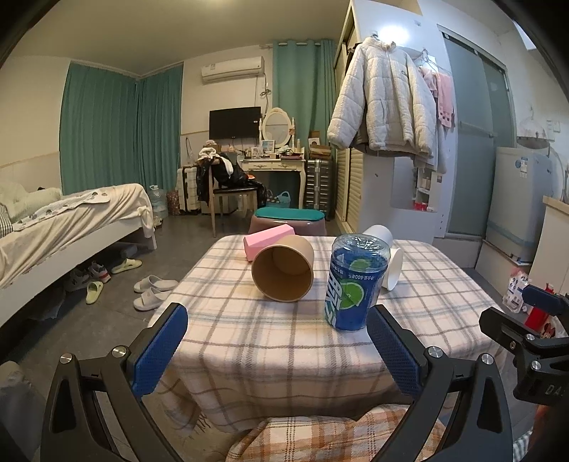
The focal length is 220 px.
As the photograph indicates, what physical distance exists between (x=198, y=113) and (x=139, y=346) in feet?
11.141

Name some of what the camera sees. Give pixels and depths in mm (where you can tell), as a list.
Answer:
- lime label (355,284): 227 mm
- bed (64,227)
- pink block (266,241)
- brown paper cup (285,272): 371 mm
- plaid table (249,341): 239 mm
- teal cushion (288,214): 966 mm

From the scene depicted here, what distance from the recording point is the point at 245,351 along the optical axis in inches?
8.84

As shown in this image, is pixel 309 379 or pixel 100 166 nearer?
pixel 309 379

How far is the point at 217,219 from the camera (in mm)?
2504

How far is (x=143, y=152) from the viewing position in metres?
2.996

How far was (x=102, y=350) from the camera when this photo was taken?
0.668 meters

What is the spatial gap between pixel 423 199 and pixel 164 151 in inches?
137.76

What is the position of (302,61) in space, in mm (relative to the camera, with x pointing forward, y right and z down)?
(2164, 348, -2441)

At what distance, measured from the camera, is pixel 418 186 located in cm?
137.1

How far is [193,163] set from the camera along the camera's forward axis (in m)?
2.916

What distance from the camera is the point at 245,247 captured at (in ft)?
1.393

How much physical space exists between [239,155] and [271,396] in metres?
2.817

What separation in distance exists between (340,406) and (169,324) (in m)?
0.266

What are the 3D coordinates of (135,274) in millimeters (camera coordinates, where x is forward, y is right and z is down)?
(1310, -1001, 224)

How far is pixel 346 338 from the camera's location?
9.44 inches

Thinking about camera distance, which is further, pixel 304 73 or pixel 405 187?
pixel 304 73

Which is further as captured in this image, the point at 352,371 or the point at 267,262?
the point at 267,262
